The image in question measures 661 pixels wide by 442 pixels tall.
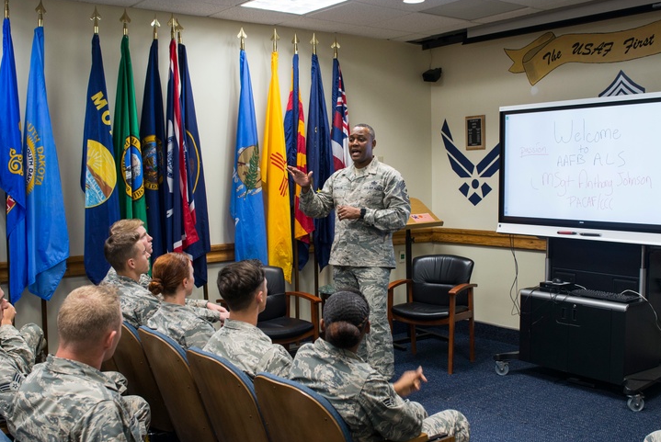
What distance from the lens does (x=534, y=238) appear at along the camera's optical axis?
5608mm

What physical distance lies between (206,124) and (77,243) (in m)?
1.29

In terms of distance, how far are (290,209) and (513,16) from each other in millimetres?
2338

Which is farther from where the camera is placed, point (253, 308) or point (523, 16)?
point (523, 16)

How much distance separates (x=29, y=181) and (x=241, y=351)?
2424 mm

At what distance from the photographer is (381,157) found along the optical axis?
6.22 m

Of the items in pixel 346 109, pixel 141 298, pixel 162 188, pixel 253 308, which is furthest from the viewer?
pixel 346 109

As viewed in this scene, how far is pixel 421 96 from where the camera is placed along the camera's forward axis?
652 centimetres

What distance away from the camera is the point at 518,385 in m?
4.65

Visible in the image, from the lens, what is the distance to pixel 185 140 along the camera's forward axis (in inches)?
194

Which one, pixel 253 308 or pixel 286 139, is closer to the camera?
pixel 253 308

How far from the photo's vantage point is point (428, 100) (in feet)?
21.6

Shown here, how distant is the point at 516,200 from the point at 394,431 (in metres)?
3.37

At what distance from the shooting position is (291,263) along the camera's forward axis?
5.50 m

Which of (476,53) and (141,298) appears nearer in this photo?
(141,298)

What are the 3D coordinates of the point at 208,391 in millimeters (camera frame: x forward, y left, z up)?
(2590, 465, -651)

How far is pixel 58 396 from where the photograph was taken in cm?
175

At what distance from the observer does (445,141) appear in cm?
645

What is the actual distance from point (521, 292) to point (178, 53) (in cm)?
299

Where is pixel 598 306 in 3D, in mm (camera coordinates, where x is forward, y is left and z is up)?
(4338, -1730, -551)

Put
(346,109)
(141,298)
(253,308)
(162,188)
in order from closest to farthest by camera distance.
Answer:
1. (253,308)
2. (141,298)
3. (162,188)
4. (346,109)

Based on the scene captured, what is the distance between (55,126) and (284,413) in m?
3.19

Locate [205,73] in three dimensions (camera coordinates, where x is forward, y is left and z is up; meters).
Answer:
(5.18, 0.94, 1.11)
